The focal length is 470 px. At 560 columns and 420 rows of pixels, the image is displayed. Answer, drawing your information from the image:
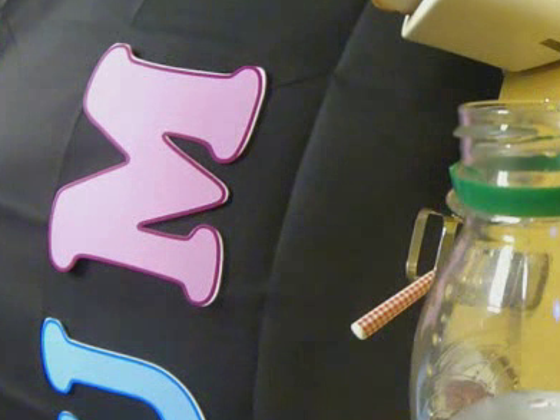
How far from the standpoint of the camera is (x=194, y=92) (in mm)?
679

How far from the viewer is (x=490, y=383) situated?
0.258 feet

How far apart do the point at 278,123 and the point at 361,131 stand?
0.12 metres

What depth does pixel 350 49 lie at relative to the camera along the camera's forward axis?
0.67 metres

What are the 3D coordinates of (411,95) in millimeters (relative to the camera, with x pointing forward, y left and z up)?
(649, -180, 191)

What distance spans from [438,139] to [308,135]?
0.19 meters

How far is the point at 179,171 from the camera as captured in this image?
66.8cm

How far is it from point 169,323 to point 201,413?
151 millimetres

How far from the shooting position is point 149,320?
0.66 m

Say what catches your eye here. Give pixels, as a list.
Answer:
- striped straw (390, 306)

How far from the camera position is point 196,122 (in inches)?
26.53

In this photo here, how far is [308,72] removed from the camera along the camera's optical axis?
0.67m

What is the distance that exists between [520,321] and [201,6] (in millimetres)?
762

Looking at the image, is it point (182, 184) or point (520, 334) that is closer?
point (520, 334)

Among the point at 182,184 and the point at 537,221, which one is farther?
the point at 182,184

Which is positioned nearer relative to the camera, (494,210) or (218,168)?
(494,210)

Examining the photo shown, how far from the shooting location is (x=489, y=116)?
3.03 inches

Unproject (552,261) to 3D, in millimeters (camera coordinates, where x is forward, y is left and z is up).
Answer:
(72, -48, -11)
